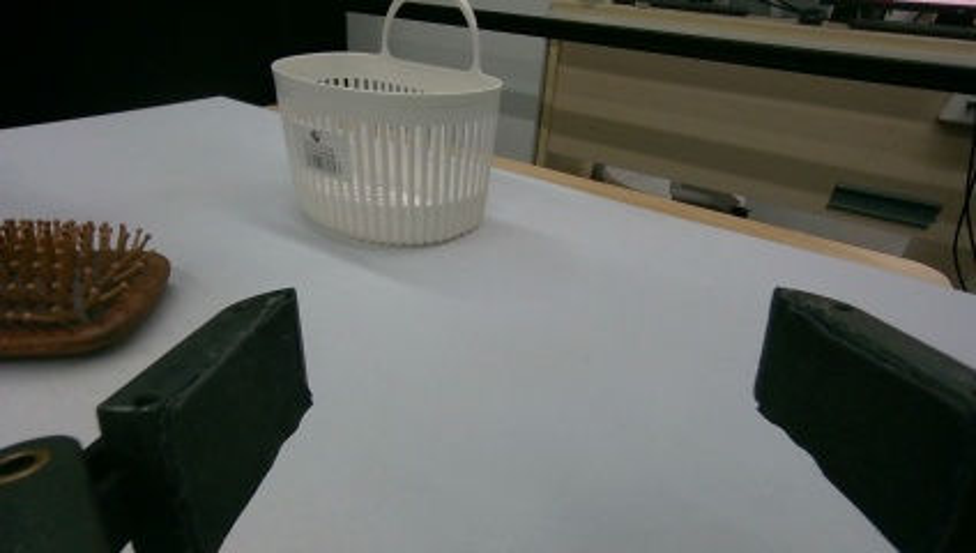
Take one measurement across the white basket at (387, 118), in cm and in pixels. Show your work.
Real span ≈ 13.9 cm
Edge pixels: (288, 145), (499, 105)
Span in pixels = sqrt((499 - 288)^2 + (145 - 105)^2) = 215 px
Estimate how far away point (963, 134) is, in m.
1.07
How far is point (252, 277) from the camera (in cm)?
29.1
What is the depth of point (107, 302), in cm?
23.1
